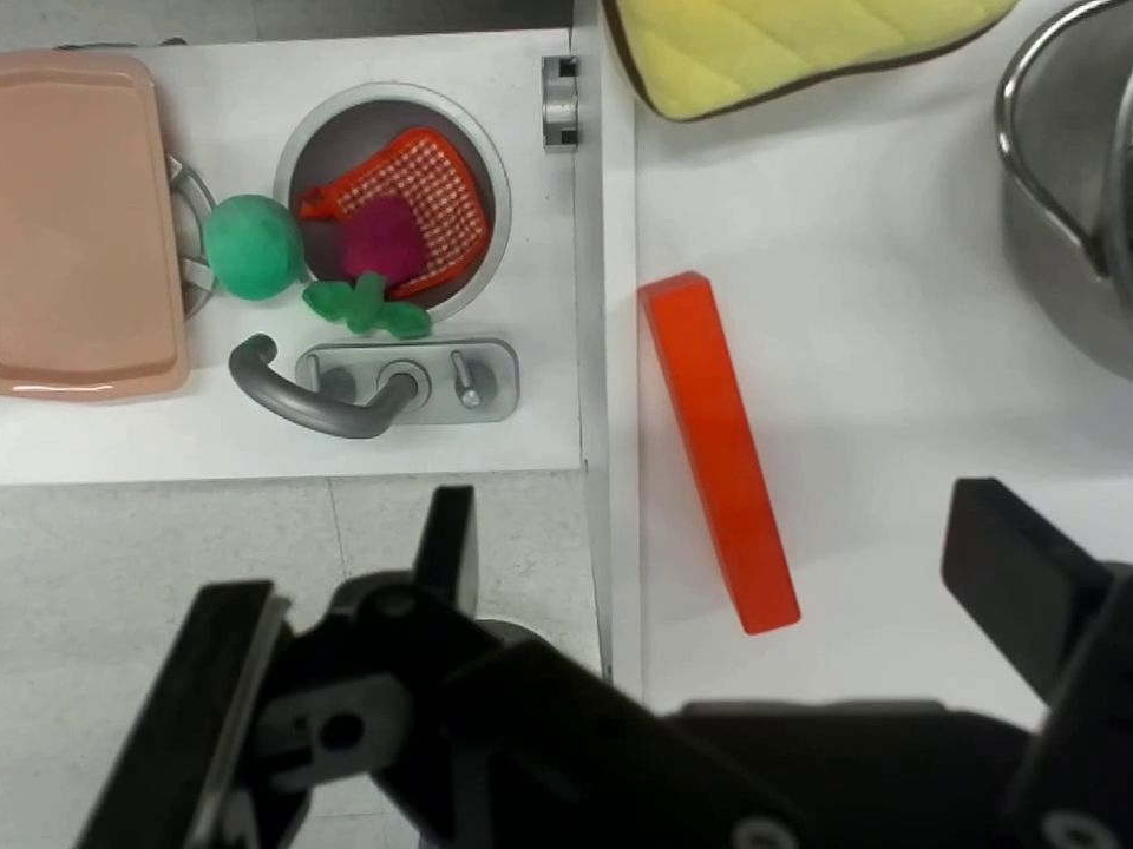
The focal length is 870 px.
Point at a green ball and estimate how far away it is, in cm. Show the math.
Location: (254, 247)
Edges: (238, 194), (267, 299)
Size in the image = √((267 − 238)² + (299 − 194)²) = 109 px
Real size ≈ 6.7 cm
Depth = focal length × real size / size in the image = 870 × 6.7 / 109 = 53.5 cm
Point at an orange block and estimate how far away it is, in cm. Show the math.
Location: (720, 453)
Edges: (670, 277), (776, 629)
Size in the image = √((776 − 670)² + (629 − 277)²) = 368 px
Real size ≈ 9.6 cm
Depth = focal length × real size / size in the image = 870 × 9.6 / 368 = 22.7 cm
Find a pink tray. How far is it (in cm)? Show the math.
Location: (59, 224)
Edges: (33, 51), (91, 401)
Size in the image = √((91 − 33)² + (401 − 51)²) = 355 px
Real size ≈ 22.3 cm
Depth = focal length × real size / size in the image = 870 × 22.3 / 355 = 54.7 cm
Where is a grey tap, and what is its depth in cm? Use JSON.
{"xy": [325, 408], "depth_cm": 46.5}
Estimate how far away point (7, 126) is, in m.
0.555
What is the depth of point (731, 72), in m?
0.180
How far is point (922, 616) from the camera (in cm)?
25.5
